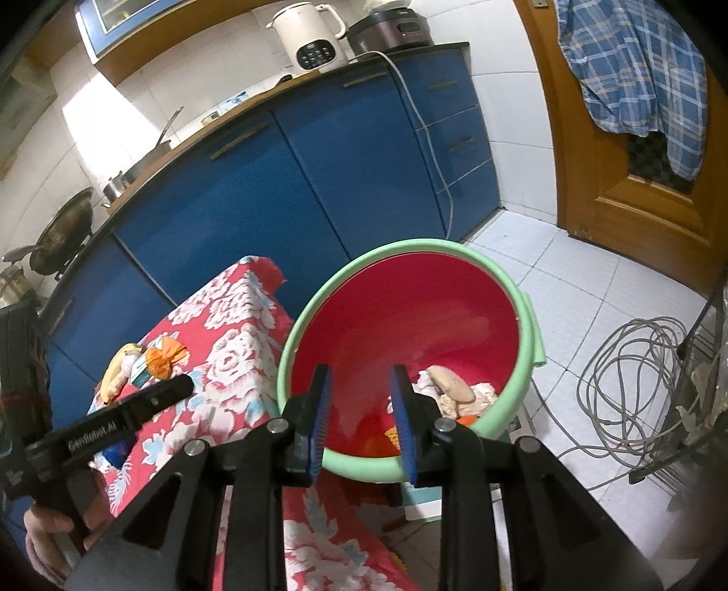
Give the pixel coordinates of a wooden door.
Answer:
(637, 159)

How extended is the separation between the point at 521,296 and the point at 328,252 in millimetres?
632

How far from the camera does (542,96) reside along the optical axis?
60.4cm

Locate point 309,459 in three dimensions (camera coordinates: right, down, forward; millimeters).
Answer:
(-15, 45, 70)

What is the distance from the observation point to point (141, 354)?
1.251 feet

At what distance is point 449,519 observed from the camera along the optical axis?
0.05 metres

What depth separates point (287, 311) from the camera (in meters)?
0.79

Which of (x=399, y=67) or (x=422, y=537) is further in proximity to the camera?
(x=399, y=67)

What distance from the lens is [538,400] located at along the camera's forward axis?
22.90 inches

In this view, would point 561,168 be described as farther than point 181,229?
Yes

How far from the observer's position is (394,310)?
0.37 m

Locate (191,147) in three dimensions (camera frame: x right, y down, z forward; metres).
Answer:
(-0.376, -0.339, 0.465)

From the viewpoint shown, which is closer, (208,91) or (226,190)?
(226,190)

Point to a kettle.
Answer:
[309,36]

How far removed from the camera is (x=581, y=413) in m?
0.49

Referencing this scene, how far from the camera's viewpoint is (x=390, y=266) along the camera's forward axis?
1.091 feet

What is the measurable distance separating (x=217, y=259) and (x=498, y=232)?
105.5cm

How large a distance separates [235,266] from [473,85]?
3.467 ft

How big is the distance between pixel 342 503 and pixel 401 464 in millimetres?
136
